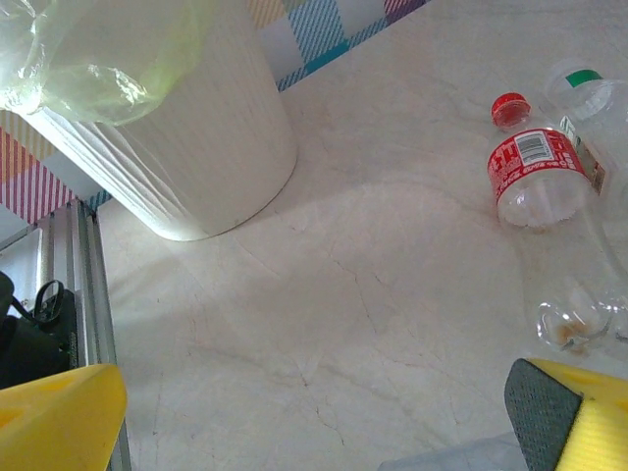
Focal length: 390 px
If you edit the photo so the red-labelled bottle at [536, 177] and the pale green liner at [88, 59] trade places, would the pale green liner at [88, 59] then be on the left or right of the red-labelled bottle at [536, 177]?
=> Right
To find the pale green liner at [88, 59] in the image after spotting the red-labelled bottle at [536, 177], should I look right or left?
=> Left
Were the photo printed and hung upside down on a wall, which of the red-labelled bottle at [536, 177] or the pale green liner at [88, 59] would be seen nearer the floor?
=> The pale green liner
